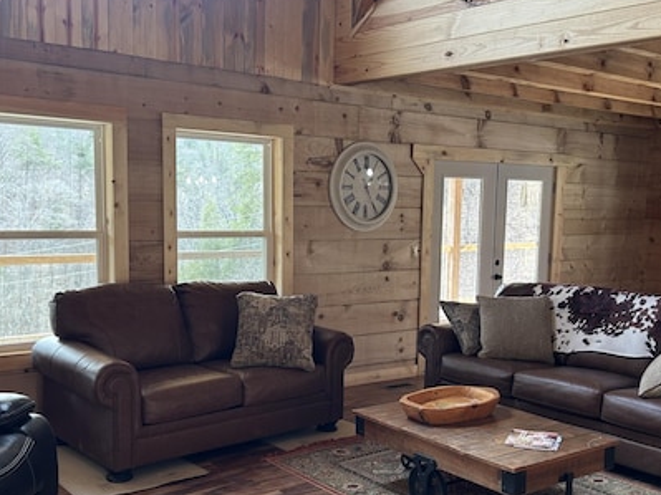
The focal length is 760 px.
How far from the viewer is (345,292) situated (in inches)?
228

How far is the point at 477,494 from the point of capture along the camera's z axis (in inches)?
143

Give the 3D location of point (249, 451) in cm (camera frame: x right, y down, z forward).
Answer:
(-46, 116, 427)

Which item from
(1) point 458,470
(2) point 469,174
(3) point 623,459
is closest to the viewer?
(1) point 458,470

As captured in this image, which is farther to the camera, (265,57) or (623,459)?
(265,57)

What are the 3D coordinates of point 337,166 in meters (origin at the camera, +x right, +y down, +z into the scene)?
(0.05, -0.60, 5.65)

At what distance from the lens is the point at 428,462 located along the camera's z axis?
337cm

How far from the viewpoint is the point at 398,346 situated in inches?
243

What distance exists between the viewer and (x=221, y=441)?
161 inches

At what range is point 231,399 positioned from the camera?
4109mm

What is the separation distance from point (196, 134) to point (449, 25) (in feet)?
5.80

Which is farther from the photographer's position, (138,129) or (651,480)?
(138,129)

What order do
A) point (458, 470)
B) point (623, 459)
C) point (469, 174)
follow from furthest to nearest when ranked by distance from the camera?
point (469, 174) > point (623, 459) > point (458, 470)

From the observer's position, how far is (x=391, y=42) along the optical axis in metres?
4.97

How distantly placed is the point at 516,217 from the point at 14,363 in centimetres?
444

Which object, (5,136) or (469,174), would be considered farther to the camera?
(469,174)

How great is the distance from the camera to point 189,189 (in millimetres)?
5065

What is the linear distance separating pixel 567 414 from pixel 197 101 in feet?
9.78

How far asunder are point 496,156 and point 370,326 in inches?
75.9

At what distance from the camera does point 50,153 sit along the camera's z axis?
4.51 meters

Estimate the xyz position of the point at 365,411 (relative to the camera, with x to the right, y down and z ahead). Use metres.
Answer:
(0.18, 0.82, 3.75)

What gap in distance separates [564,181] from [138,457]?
16.5 ft

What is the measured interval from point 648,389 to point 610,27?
1.83m
